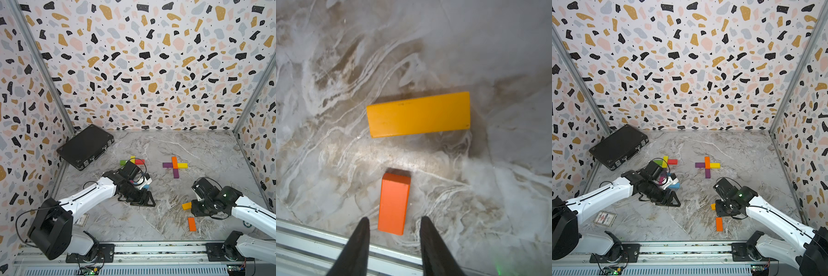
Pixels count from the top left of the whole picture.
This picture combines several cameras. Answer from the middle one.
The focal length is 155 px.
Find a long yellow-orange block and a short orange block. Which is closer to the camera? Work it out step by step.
Long yellow-orange block: pixel (418, 114), depth: about 13.6 cm
Short orange block: pixel (394, 203), depth: about 16.2 cm
Depths: 13.6 < 16.2
Closer to the camera: long yellow-orange block
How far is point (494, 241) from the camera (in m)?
0.170
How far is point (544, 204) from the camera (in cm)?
15.2
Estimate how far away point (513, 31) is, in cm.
12.4
